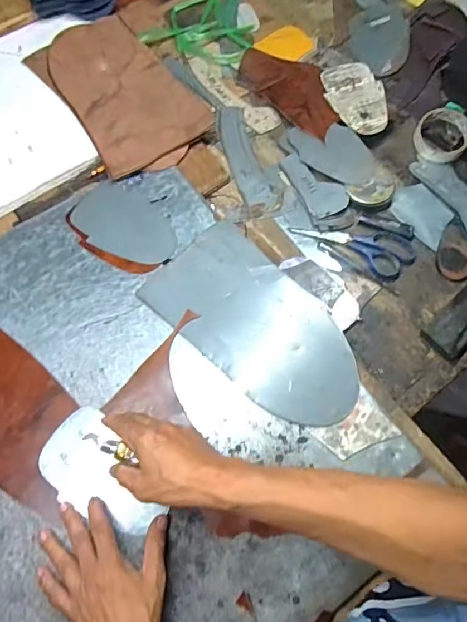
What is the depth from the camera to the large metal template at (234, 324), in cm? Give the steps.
Edges: (176, 256), (351, 412)
Real size across the view ≈ 30.7 cm
Size in pixels = √((351 − 176)² + (412 − 256)²) = 234 px
Focal length ≈ 440 px
Depth = focal length × real size ÷ size in pixels = 440 × 30.7 ÷ 234 = 57.7 cm
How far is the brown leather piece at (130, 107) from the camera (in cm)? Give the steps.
Edges: (70, 27), (167, 154)
Real size across the view ≈ 26.2 cm
Size in pixels = √((167 − 70)² + (154 − 27)²) = 160 px
Depth = focal length × real size ÷ size in pixels = 440 × 26.2 ÷ 160 = 72.0 cm
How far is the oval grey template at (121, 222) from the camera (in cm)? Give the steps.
Edges: (88, 191), (165, 262)
Real size across the view ≈ 15.5 cm
Size in pixels = √((165 − 88)² + (262 − 191)²) = 105 px
Depth = focal length × real size ÷ size in pixels = 440 × 15.5 ÷ 105 = 65.0 cm
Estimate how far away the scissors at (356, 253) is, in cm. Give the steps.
Edges: (290, 227), (406, 265)
Real size across the view ≈ 17.8 cm
Size in pixels = √((406 − 290)² + (265 − 227)²) = 122 px
Depth = focal length × real size ÷ size in pixels = 440 × 17.8 ÷ 122 = 64.2 cm
